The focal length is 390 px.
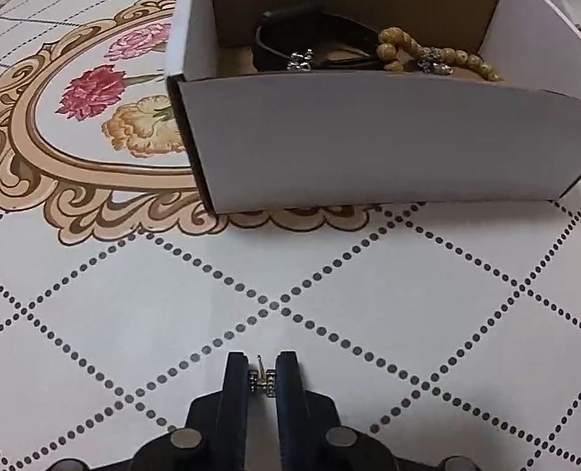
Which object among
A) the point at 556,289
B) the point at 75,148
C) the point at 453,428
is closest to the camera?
the point at 453,428

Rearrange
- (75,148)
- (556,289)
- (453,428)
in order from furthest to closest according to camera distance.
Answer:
(75,148) > (556,289) > (453,428)

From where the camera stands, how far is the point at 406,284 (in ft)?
0.47

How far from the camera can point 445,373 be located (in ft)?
0.42

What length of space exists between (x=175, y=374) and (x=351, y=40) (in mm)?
192

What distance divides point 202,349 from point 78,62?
8.08 inches

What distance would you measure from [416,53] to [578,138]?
0.11 m

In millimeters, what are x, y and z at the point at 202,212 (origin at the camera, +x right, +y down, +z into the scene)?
(-36, -10, 155)

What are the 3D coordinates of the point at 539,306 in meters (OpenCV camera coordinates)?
(0.109, 0.028, 0.140)

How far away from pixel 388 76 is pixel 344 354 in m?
0.09

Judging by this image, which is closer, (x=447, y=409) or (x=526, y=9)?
(x=447, y=409)

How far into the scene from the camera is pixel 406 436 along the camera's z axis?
4.60 inches

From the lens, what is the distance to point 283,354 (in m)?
0.12

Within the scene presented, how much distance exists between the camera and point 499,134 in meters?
0.12

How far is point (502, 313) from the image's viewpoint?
13.8 centimetres

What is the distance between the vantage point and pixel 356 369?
0.419ft

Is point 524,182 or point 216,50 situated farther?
point 216,50

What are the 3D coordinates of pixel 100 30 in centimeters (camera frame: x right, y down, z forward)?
(-13.2, -15.2, 22.5)

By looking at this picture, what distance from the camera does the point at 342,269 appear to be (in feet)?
0.48

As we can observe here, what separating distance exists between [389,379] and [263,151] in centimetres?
8.9

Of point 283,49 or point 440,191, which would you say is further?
point 283,49

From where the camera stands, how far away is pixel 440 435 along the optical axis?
11.7 centimetres
